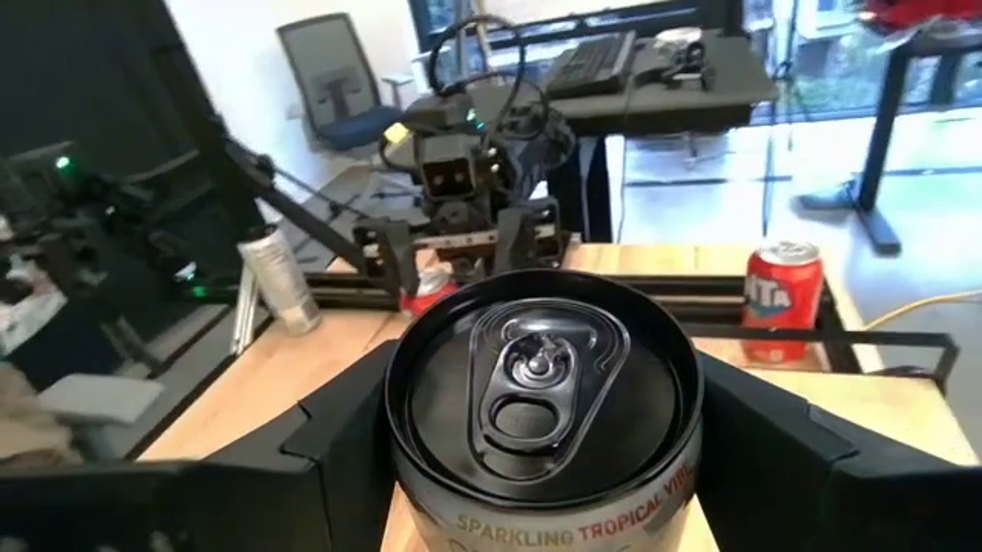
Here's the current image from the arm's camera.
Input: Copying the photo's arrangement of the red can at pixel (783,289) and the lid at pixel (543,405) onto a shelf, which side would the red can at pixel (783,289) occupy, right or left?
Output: Right.
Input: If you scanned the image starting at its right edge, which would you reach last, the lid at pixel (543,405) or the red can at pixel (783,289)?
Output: The lid.
